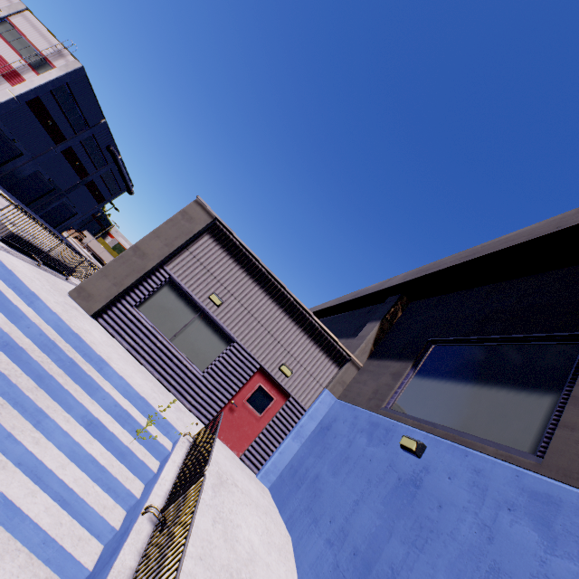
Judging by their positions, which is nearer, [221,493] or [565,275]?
[221,493]

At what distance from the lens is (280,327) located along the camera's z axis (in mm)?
10344

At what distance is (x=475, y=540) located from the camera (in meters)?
4.04

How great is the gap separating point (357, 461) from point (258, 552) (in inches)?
112

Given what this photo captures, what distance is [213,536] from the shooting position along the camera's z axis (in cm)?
480

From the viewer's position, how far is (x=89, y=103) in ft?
116

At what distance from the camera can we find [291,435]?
954 centimetres

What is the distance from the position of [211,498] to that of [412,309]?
9046 millimetres

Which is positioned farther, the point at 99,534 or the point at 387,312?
the point at 387,312

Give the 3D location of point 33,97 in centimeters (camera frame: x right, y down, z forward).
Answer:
(-2661, -2002, 3014)

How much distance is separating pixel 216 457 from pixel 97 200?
2243 inches

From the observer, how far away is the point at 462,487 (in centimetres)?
472

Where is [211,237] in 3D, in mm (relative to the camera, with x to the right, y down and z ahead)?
(-2773, -1843, 10258)

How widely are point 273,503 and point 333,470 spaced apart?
2.16 m

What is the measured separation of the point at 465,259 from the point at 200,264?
846 centimetres

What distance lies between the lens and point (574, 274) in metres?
6.44

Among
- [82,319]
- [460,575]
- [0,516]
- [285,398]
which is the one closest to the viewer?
[0,516]

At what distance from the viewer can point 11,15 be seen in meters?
30.4

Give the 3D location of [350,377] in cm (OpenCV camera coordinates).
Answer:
(222, 320, 1051)

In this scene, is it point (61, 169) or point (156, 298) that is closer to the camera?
point (156, 298)

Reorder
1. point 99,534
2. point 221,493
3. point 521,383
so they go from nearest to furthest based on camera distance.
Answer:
point 99,534, point 521,383, point 221,493

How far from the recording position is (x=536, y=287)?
7031mm

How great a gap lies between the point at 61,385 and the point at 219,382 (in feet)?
15.7
